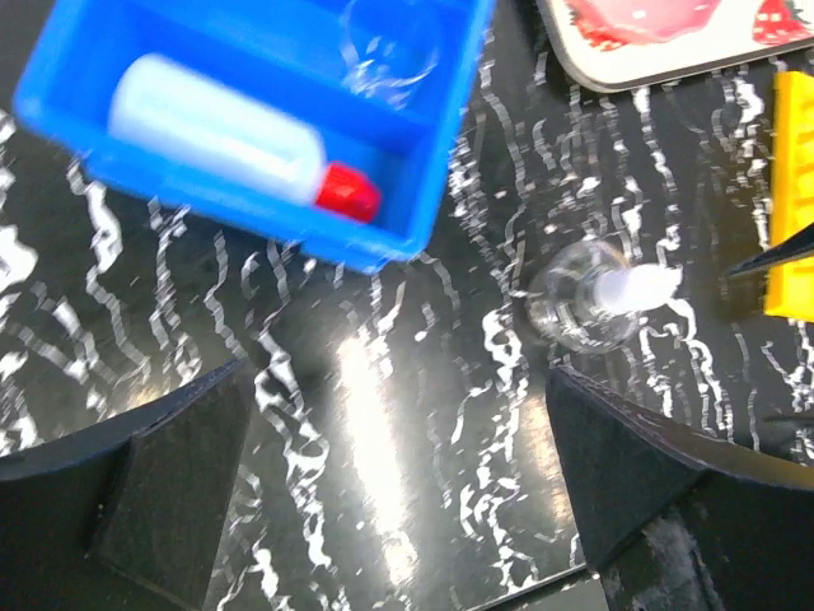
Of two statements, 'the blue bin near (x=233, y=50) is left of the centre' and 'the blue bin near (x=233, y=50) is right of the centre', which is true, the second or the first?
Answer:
the first
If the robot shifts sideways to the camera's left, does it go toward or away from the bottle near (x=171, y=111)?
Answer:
toward
